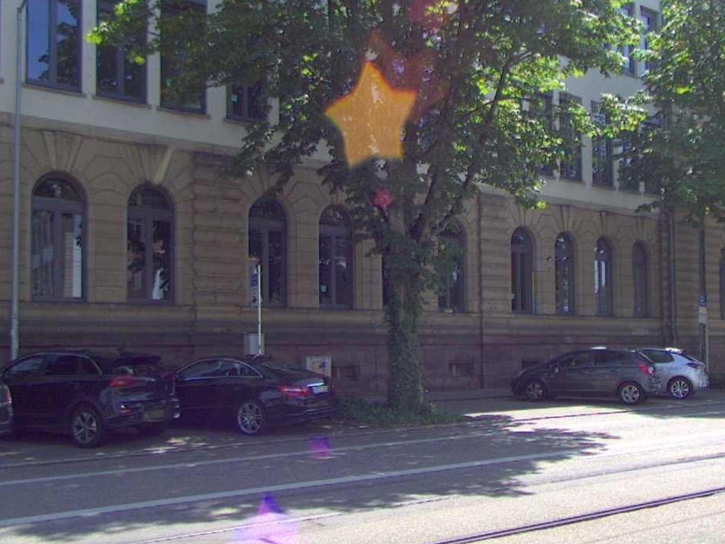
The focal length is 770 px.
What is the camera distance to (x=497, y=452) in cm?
997

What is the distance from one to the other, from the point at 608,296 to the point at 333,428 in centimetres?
1975

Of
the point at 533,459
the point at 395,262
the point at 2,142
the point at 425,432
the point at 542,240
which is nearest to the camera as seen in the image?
the point at 533,459

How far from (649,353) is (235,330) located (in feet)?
35.9

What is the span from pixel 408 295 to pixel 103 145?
27.5 feet

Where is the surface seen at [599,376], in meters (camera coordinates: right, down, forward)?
(6.24, 2.65, 20.18)

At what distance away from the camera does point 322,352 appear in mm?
21003

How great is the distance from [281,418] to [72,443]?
166 inches

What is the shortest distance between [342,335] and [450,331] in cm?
402

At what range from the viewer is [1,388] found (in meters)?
11.5

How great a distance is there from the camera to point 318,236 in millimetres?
24662

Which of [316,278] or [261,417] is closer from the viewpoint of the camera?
[261,417]

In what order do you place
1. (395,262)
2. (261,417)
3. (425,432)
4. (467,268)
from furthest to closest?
1. (467,268)
2. (395,262)
3. (261,417)
4. (425,432)

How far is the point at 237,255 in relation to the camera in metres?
20.4

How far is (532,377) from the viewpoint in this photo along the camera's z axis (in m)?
21.1

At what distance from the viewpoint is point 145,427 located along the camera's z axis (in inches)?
519

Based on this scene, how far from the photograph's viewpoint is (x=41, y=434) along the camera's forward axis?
1211cm

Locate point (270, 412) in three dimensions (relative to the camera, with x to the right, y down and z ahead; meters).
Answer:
(-1.65, 2.41, 13.57)

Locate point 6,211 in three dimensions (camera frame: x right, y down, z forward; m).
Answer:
(-7.99, -1.30, 17.16)

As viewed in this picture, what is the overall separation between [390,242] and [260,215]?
6318mm

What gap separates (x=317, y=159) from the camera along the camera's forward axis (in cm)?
1873

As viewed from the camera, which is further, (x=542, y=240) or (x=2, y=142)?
(x=542, y=240)

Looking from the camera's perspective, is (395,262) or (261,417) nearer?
(261,417)
